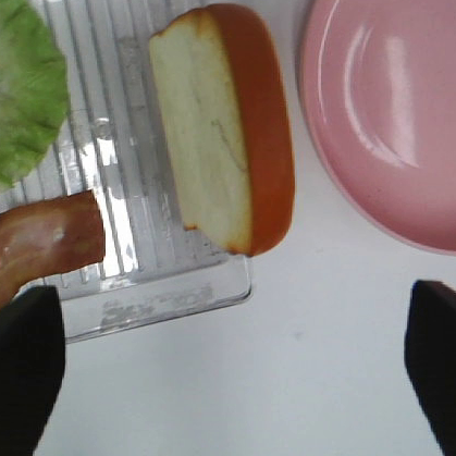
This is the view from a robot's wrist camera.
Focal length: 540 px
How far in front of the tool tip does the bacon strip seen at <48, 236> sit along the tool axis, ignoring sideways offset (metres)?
Around 0.175m.
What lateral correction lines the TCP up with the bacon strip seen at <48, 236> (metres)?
Left 0.103m.
